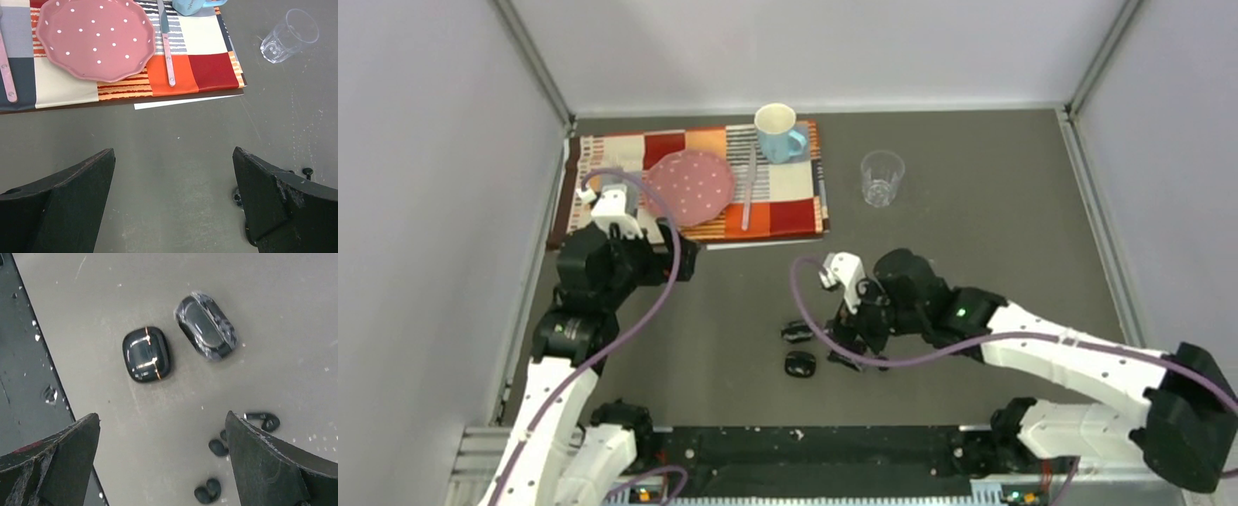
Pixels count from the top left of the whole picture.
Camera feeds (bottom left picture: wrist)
Order the point at x=68, y=277 and the point at x=203, y=303 by distance to the camera: which is closest?
the point at x=203, y=303
Say the depth of the point at x=198, y=391. (Unit: cm) Round it.
25 centimetres
From the camera, how far is the table @ x=285, y=281? (Unit: cm) Round it.
24 centimetres
the camera and the point at x=113, y=435 less than 47 centimetres apart?
yes
Depth-wise, which is further back, the point at x=176, y=270 or the point at x=62, y=505?
the point at x=176, y=270
distance camera the point at x=317, y=372
(Unit: cm) Round it.
23 centimetres
If you stretched a string from the point at x=113, y=435 straight to the point at x=176, y=270, how long would it be? (Unit: cm) Round it.
18 centimetres
what is distance between the table @ x=285, y=281 and the point at x=198, y=391
(Unit: cm) Round it.
13 centimetres
